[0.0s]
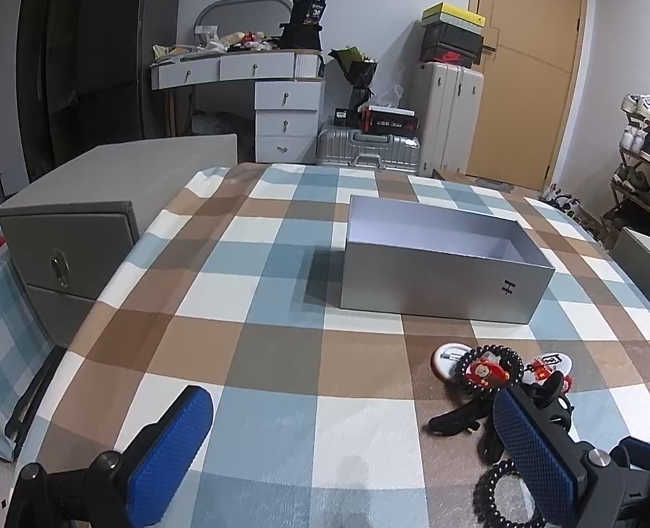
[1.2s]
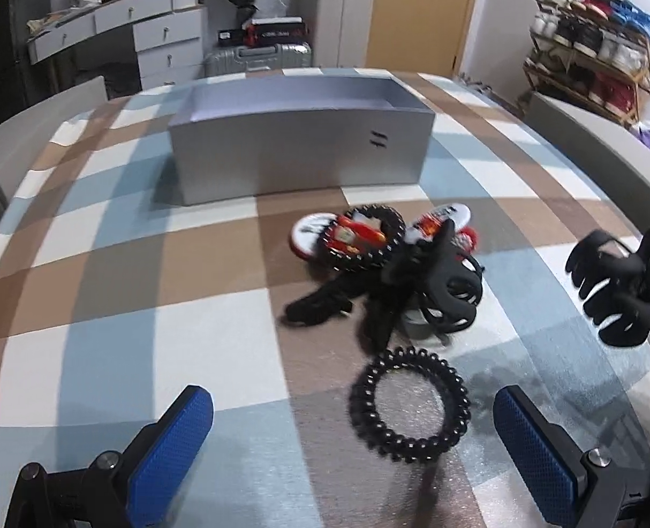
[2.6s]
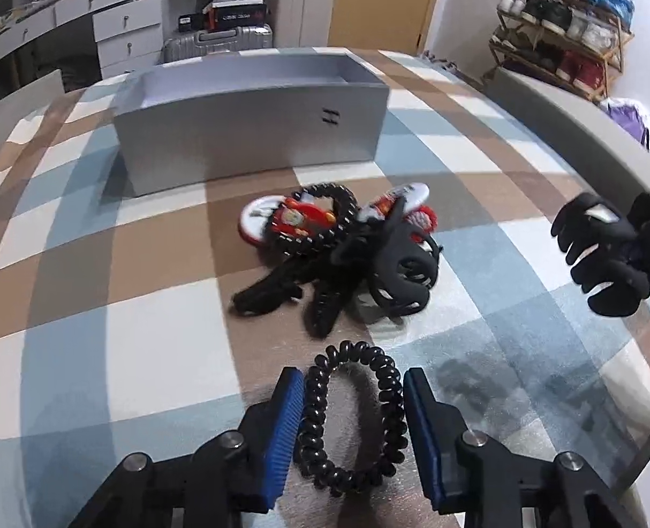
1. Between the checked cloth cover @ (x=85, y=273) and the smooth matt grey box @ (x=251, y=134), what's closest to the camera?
The checked cloth cover is in front.
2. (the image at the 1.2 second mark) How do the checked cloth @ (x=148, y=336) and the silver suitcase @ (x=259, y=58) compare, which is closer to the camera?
It's the checked cloth.
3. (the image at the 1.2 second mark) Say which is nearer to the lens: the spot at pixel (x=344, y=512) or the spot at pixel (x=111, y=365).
The spot at pixel (x=344, y=512) is the nearer one.
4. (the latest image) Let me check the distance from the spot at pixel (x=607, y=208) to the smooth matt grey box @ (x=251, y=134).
19.8 centimeters
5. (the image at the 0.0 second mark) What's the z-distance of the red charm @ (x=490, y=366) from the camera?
Somewhere near 18.9 centimeters.
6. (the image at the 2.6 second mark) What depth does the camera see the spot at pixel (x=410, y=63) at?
It's 49.5 centimeters away.
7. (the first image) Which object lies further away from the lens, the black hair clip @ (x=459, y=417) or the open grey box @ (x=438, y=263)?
I think the open grey box.
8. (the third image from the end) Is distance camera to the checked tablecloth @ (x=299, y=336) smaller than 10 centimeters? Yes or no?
no
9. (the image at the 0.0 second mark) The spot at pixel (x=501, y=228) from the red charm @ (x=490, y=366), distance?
I get 18.3 centimeters.
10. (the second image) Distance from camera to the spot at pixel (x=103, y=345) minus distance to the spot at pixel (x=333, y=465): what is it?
My estimate is 3.1 centimeters.
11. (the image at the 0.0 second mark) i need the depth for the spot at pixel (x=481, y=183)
That's 207.3 centimeters.
